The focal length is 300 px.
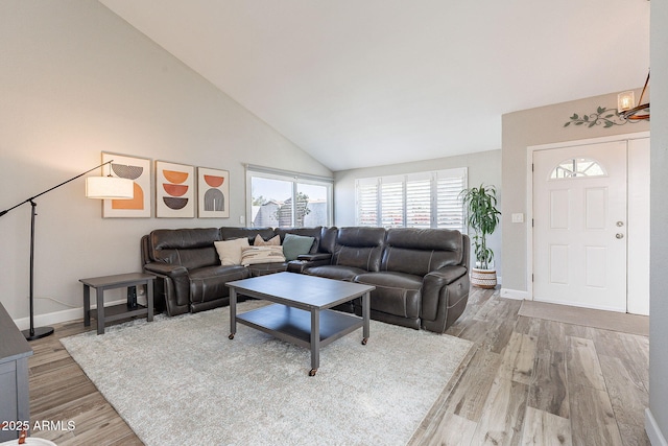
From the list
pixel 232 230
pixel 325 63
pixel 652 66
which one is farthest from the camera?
pixel 232 230

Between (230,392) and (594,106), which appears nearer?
(230,392)

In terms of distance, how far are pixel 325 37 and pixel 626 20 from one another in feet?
9.16

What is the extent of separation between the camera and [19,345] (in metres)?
1.25

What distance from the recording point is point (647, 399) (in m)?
1.83

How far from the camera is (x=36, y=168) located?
3.16 meters

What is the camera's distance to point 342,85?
13.5ft

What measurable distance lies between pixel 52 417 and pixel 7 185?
2.57 m

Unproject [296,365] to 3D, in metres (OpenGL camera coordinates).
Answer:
(-0.28, -1.07, -2.27)

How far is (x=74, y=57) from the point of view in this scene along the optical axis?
3379 mm

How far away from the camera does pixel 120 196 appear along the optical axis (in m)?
3.22

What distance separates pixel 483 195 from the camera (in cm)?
492

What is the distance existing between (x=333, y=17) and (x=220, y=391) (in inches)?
138

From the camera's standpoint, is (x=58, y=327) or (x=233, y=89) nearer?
(x=58, y=327)

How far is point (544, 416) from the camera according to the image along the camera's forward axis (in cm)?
169

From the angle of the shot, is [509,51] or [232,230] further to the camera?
[232,230]

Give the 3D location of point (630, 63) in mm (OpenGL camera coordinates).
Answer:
(3023, 1626, -3068)

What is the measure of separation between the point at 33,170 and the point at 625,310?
22.0 ft

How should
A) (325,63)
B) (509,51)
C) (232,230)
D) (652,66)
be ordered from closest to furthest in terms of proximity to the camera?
1. (652,66)
2. (509,51)
3. (325,63)
4. (232,230)

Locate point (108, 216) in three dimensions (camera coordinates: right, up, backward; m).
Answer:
(-2.74, 0.08, -3.65)

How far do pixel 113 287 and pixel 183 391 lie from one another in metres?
1.76

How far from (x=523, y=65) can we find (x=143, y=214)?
4.90 metres

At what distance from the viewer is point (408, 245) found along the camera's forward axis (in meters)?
3.76
